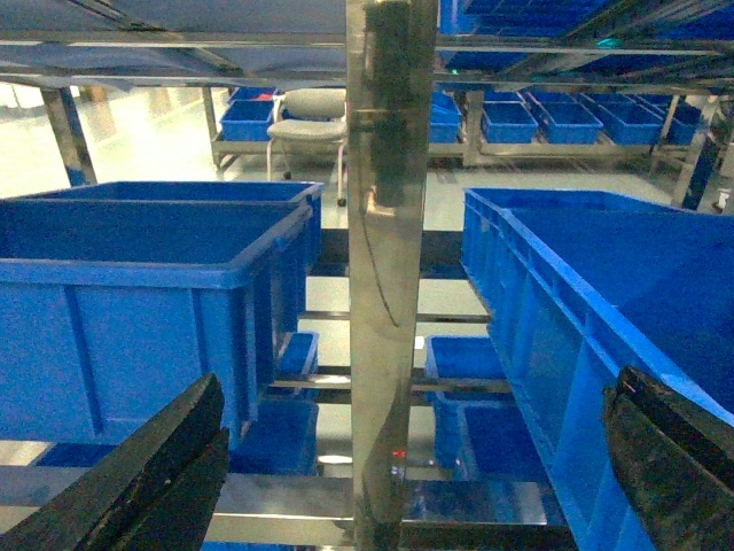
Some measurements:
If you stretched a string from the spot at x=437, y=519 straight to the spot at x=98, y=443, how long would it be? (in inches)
12.1 in
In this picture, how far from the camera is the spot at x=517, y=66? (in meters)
0.713 m
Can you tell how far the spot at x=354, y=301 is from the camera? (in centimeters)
25.3 cm
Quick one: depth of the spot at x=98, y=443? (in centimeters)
41.4 cm
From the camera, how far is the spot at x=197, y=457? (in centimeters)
8.7 cm
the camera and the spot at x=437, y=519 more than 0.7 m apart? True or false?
false
